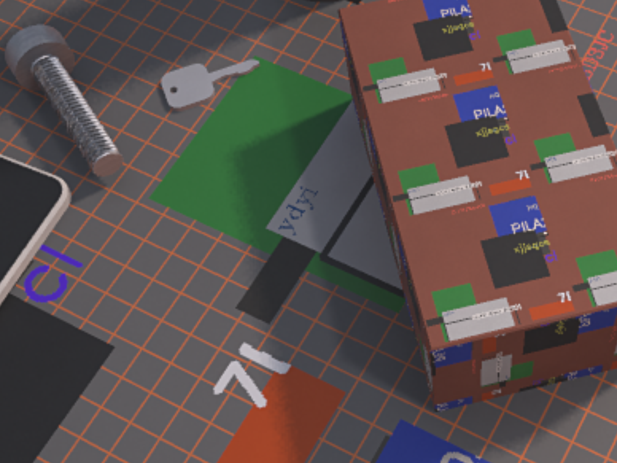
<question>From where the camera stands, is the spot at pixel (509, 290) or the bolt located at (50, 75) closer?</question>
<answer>The spot at pixel (509, 290)</answer>
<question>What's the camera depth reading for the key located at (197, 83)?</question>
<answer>Around 21.4 inches</answer>
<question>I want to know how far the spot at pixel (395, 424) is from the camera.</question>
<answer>Around 17.3 inches</answer>
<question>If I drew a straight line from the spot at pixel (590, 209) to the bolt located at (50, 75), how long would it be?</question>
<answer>Around 10.9 inches</answer>
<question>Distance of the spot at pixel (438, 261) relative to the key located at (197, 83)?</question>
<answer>Around 7.7 inches</answer>
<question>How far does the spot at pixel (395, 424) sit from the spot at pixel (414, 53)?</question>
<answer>Around 6.3 inches</answer>
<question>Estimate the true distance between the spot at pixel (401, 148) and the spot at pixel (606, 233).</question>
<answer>Around 3.6 inches</answer>
